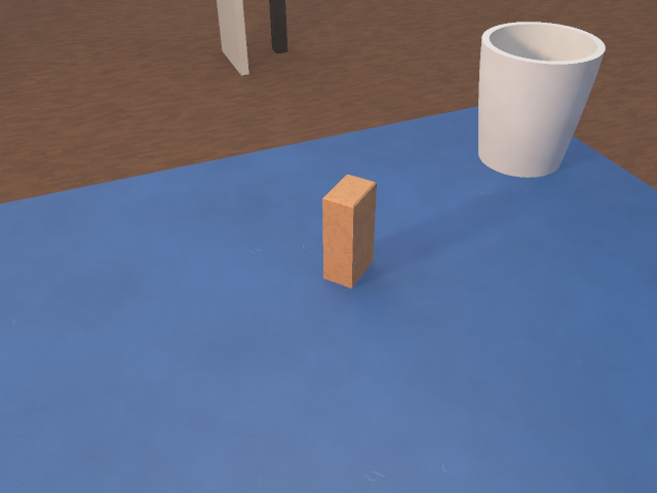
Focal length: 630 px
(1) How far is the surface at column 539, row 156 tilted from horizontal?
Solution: 82 deg
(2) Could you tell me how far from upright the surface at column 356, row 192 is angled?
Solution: 89 deg
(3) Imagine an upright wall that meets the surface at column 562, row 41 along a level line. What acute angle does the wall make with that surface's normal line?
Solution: 87 deg
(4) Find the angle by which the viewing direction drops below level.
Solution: 38 deg
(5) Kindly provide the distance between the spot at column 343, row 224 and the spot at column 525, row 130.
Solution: 15.8 cm
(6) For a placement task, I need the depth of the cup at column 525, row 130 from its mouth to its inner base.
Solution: 8.0 cm
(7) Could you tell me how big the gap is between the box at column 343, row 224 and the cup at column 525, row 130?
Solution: 12.6 cm
